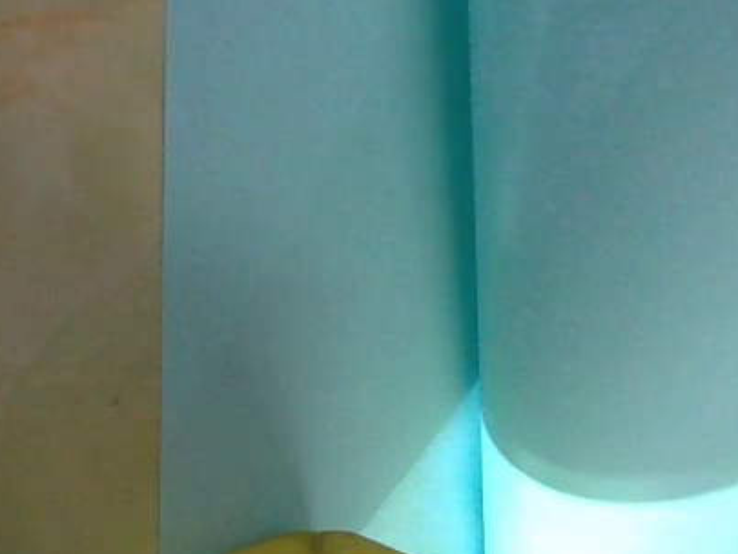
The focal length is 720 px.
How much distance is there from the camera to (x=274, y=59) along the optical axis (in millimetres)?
72

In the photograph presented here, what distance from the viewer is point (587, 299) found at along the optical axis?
0.264 ft

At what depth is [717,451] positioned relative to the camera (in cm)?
8.2

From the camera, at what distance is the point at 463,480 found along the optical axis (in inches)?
4.54

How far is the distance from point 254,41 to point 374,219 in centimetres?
2.7

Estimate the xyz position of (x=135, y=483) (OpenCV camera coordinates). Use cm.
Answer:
(-2.4, 2.1, 7.1)

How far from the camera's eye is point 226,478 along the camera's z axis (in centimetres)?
8.0

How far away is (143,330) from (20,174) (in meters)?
0.02

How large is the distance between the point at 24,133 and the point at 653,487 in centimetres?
7.7

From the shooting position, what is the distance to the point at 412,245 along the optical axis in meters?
0.09

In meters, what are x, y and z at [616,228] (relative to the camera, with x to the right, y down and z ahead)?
(0.026, -0.005, 0.077)

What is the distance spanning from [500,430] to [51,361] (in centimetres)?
5.9

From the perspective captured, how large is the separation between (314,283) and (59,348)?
3.0 centimetres

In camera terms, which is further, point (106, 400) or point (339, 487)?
point (339, 487)

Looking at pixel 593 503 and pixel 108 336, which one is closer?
pixel 108 336

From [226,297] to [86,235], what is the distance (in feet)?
0.06

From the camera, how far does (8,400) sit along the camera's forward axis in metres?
0.06

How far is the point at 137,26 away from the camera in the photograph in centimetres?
6.2

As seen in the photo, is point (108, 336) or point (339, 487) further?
point (339, 487)

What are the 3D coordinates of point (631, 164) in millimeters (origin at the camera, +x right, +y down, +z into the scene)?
(27, -11, 76)

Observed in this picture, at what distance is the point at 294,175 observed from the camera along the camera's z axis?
0.251 feet
